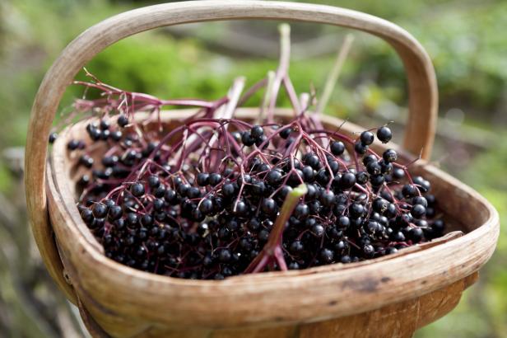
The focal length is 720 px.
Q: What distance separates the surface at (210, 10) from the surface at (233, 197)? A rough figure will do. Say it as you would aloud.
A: three inches
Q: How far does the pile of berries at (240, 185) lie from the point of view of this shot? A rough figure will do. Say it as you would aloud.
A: twelve inches
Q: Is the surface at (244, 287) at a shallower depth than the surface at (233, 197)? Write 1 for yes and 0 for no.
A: 1
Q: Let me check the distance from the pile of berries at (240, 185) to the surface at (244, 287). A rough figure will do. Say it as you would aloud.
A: two inches
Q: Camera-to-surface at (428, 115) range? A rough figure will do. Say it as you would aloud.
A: sixteen inches
